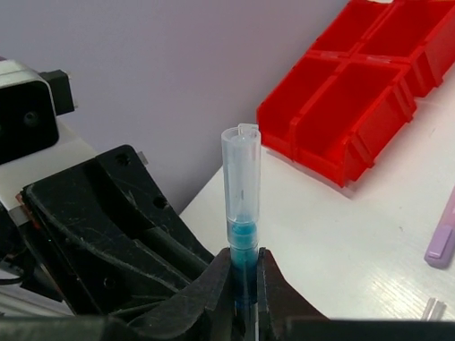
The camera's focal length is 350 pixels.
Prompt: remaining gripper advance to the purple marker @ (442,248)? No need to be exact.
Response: 0.13 m

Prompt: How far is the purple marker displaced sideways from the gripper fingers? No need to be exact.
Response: right 0.20 m

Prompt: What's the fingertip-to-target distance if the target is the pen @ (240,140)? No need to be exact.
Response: 0.06 m

